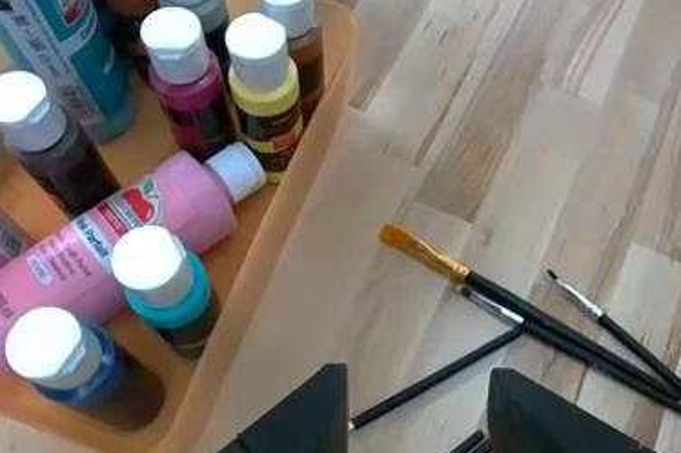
which direction should the gripper slide sideways so it gets closer to the white cap at x=20, y=108?
Left
Would going 8 cm forward take the gripper's fingertips beyond the white cap at x=20, y=108? Answer yes or no.
No
